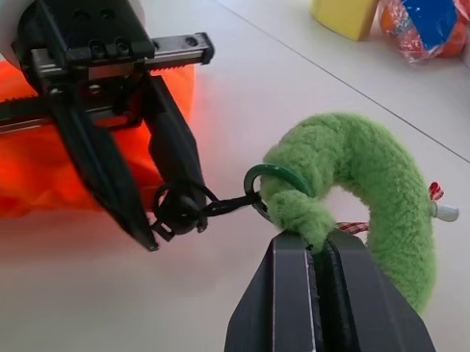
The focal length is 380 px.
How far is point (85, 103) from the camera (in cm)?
16.4
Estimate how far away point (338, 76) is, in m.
0.359
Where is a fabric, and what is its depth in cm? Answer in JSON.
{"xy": [347, 150], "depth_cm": 12.1}
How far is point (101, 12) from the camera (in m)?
0.153
